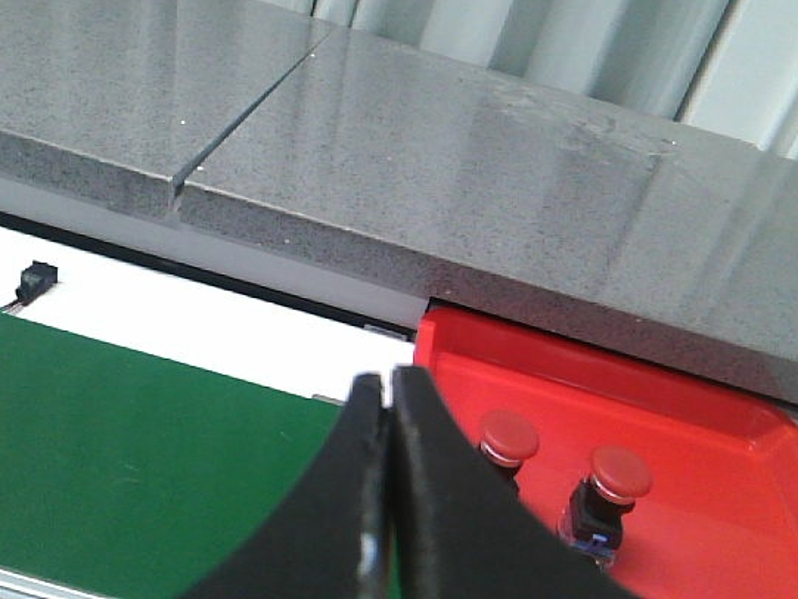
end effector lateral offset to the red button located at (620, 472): right by 13.3cm
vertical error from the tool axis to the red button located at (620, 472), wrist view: down by 21.4cm
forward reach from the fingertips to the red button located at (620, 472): 25.4cm
